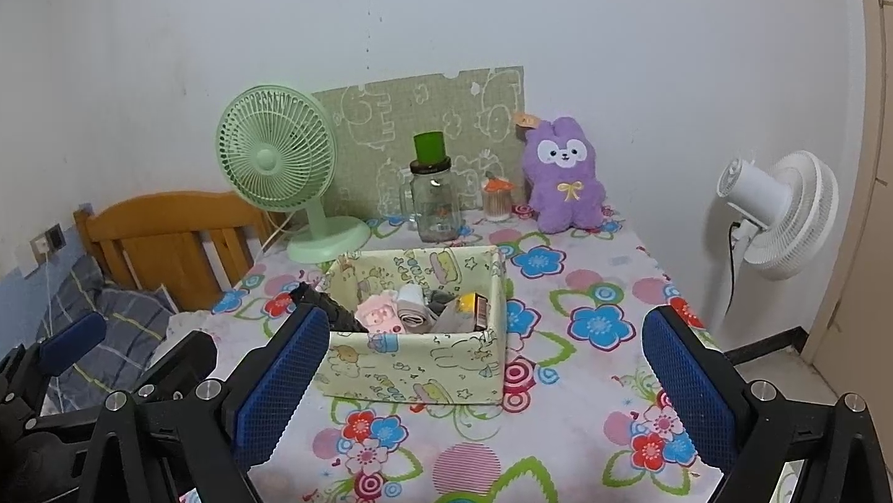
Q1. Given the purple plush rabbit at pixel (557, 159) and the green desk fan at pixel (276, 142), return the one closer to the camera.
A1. Looks like the green desk fan.

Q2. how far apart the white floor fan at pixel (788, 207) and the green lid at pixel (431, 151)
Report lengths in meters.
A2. Around 0.714 meters.

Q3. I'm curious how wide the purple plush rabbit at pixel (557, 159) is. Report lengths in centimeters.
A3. That'd be about 11.8 centimeters.

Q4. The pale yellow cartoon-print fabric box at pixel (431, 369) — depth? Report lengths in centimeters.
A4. Roughly 31.3 centimeters.

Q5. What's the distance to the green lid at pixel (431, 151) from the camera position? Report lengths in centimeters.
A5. 62.8 centimeters or so.

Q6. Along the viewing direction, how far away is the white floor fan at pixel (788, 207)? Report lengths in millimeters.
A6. The white floor fan at pixel (788, 207) sits about 594 millimeters away.

